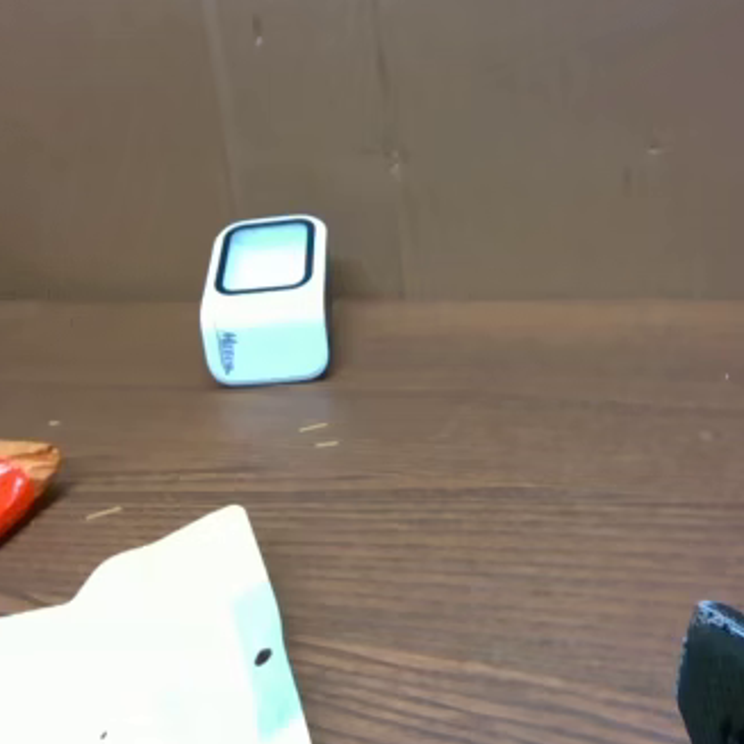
**which way to nudge the arm for the white cube-shaped scanner seen at <262, 312>, left or right
A. left B. right**
A

**How much does the wrist need to advance for the fingertips to be even with the white cube-shaped scanner seen at <262, 312>?
A. 16 inches B. 8 inches C. 4 inches**
A

